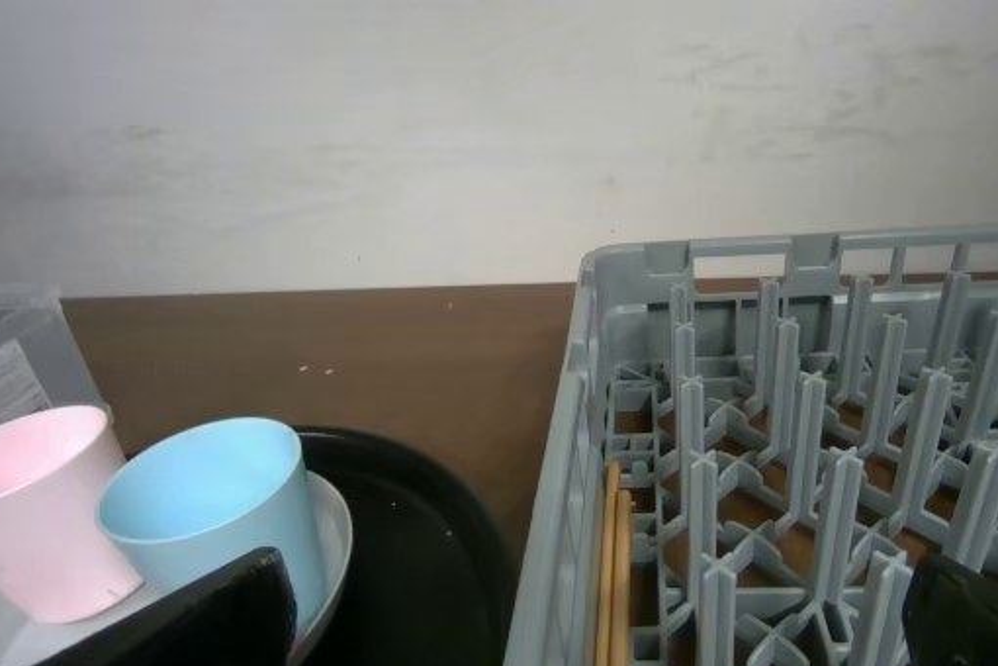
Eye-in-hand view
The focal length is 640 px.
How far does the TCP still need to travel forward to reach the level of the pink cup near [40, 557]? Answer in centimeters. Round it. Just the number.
14

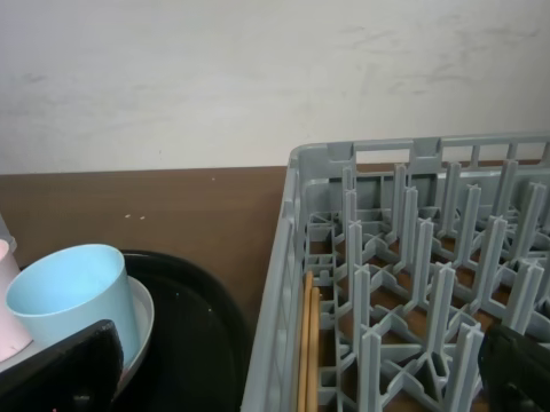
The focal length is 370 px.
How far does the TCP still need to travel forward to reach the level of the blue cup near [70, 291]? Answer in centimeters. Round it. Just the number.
16

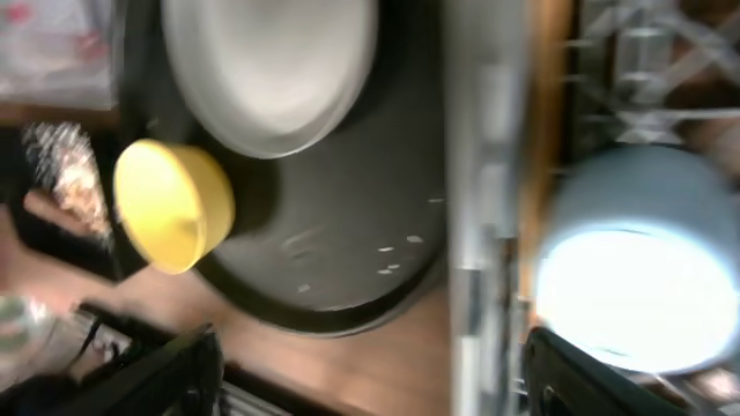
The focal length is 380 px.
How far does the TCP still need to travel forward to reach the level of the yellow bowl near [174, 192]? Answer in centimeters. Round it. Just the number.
27

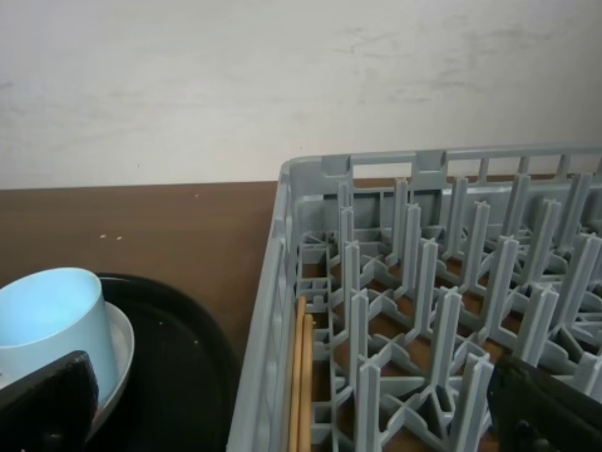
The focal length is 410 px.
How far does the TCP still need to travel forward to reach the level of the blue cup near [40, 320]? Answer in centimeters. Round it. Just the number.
16

